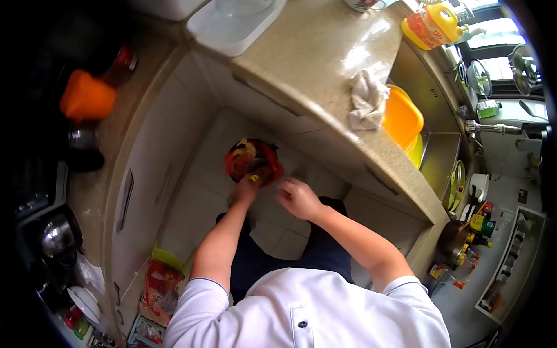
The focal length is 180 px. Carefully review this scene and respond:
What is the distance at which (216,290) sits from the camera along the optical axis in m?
0.264

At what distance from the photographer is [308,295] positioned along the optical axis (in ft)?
0.806

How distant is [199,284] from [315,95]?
432 millimetres

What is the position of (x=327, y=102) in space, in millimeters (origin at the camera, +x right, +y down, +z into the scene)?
(94, -142, 339)

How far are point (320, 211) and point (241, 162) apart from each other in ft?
1.609

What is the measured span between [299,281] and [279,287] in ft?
0.135

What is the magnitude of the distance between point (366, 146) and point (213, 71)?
1.871 ft

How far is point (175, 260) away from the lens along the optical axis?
769 mm

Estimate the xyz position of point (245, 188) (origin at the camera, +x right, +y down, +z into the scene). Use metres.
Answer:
(-0.123, 0.058, 0.590)

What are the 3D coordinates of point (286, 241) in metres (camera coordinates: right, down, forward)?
(0.026, 0.457, 1.107)

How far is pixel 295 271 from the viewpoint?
1.121 ft

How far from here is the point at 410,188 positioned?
423mm

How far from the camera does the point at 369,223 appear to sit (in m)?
0.836

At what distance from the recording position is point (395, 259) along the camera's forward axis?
0.927ft

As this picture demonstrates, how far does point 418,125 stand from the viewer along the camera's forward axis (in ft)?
1.459

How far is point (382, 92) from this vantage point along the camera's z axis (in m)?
0.317
